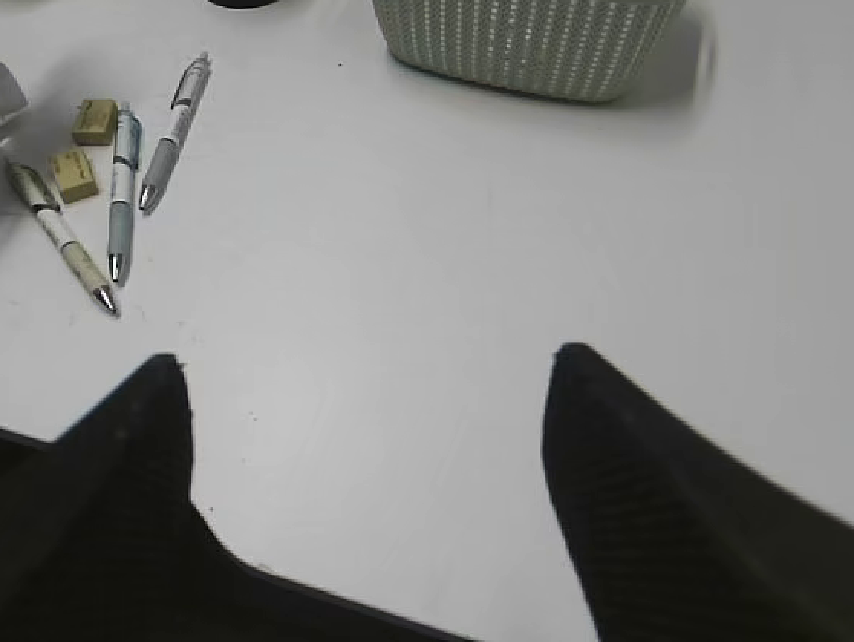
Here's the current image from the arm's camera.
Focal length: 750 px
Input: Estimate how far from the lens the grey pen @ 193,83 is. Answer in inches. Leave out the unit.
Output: 20.1
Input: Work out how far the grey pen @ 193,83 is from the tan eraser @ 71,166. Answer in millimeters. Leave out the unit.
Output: 102
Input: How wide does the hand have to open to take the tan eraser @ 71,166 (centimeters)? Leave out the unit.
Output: 2.2
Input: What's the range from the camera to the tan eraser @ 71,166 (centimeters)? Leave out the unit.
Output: 45.6
